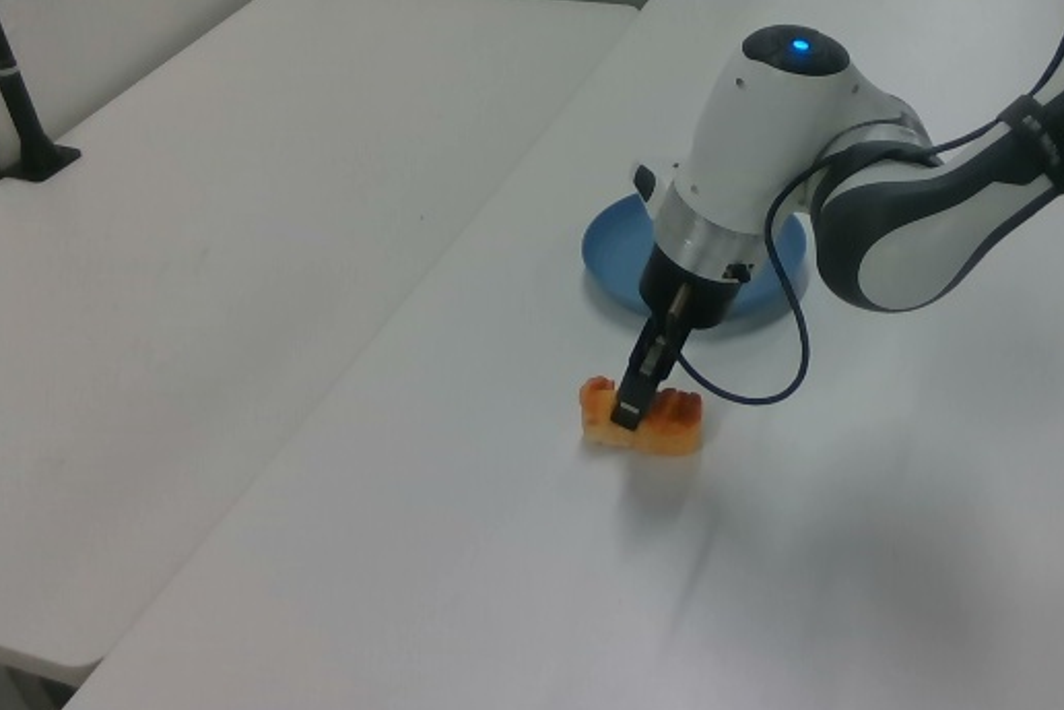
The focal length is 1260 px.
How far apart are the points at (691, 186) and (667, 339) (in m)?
0.13
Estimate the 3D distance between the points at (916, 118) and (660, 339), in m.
0.25
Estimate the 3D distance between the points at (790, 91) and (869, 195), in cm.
8.4
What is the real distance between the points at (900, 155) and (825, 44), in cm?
9.0
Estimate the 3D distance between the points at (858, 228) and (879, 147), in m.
0.07
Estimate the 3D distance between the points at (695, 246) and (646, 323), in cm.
10.6
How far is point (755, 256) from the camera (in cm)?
90.6
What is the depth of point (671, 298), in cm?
93.5
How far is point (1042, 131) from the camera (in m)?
0.77
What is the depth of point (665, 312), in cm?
94.3
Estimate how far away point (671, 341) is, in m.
0.95
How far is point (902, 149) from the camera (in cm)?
83.8
